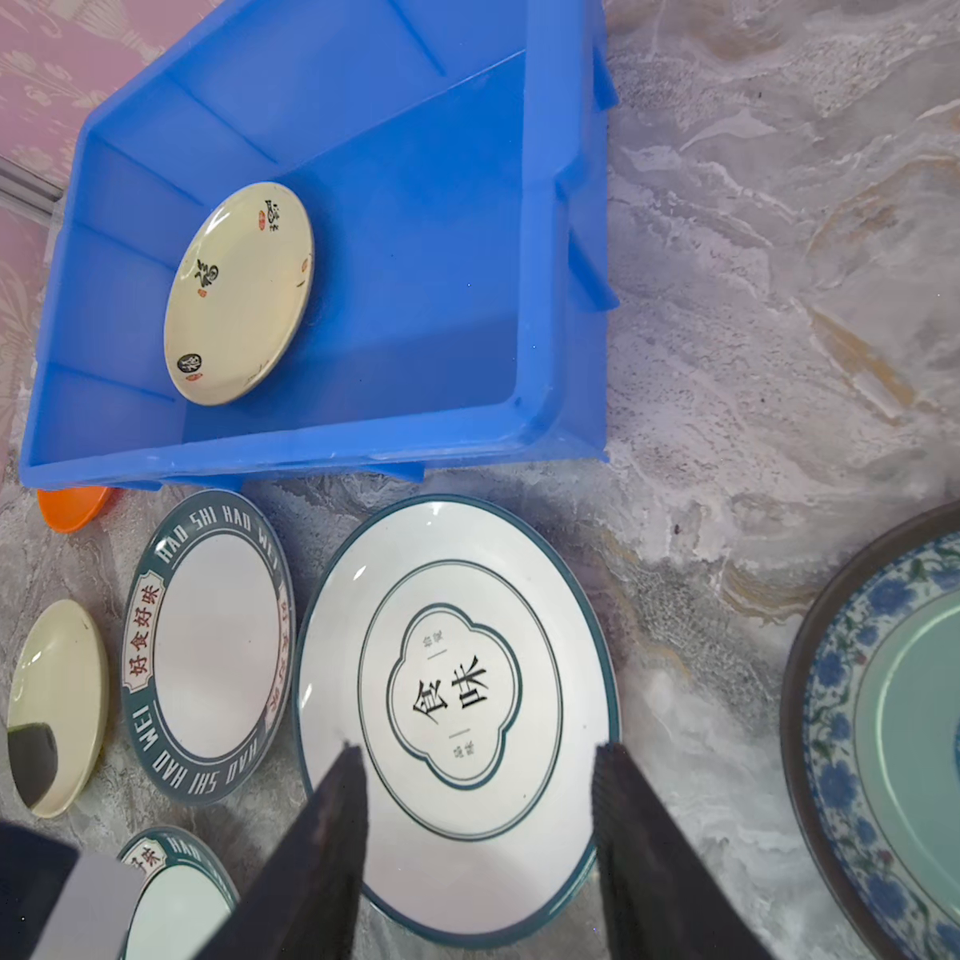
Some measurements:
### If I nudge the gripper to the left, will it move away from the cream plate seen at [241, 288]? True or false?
false

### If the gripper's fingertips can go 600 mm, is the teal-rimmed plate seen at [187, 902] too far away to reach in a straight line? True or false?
false

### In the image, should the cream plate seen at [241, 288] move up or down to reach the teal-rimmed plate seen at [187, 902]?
down

